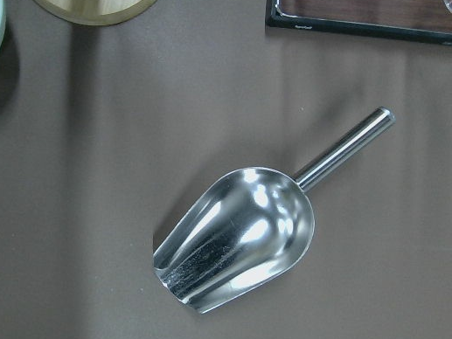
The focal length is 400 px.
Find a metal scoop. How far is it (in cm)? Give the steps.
Position in the image: (238, 236)
Endpoints: (259, 167), (305, 252)
Size in pixels = √((305 - 259)² + (252 - 167)²) = 97 px
Physical size ≈ 8.2 cm
Depth = focal length × physical size / size in pixels = 400 × 8.2 / 97 = 33.8 cm
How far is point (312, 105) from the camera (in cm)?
37.0
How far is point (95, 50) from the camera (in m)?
0.355
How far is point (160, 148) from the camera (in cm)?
36.3
